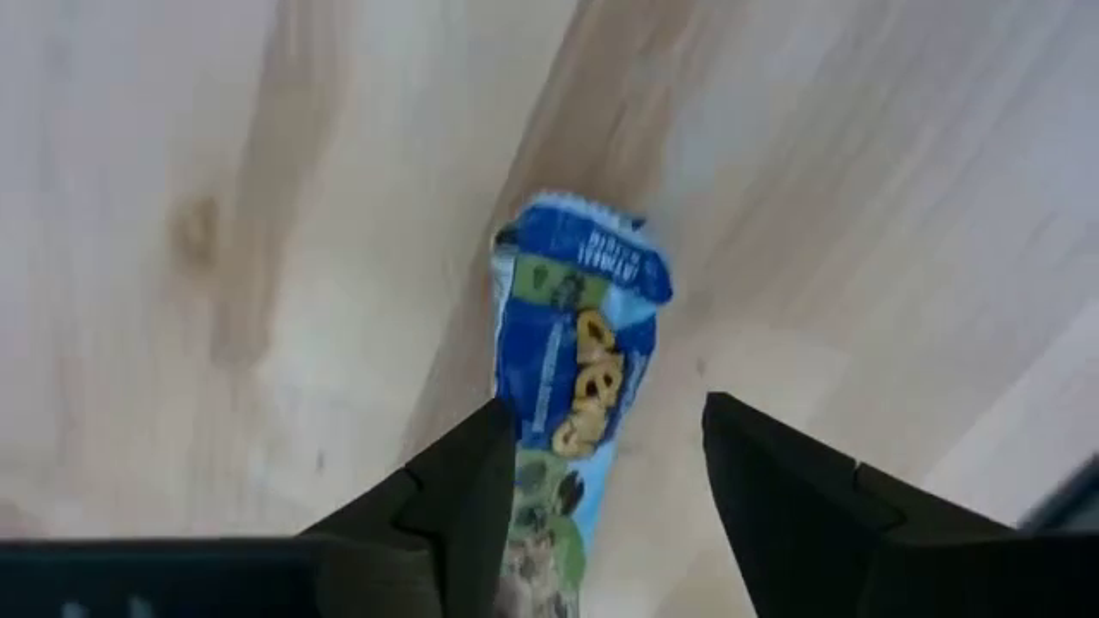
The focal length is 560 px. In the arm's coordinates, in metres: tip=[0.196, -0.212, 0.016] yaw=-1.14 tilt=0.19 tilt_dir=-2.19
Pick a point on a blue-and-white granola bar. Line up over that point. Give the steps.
Blue-and-white granola bar: at (581, 352)
Where the gripper would land: (605, 411)
Error right in the picture ≈ -0.005 m
Error up in the picture ≈ 0.013 m
Picture right, in the arm's axes = (cos(yaw), sin(yaw)) = (cos(-1.14), sin(-1.14)) = (0.418, -0.909)
Picture up, in the arm's axes = (-sin(yaw), cos(yaw)) = (0.909, 0.418)
Move = error right · picture right + error up · picture up = -0.005 · (0.418, -0.909) + 0.013 · (0.909, 0.418) = (0.010, 0.010) m
New position = tip + move = (0.196, -0.212) + (0.010, 0.010) = (0.206, -0.202) m
Distance to move = √(0.010² + 0.010²) = 0.014 m
Already lined up (within 0.02 m)? 0.014 < 0.02, so yes
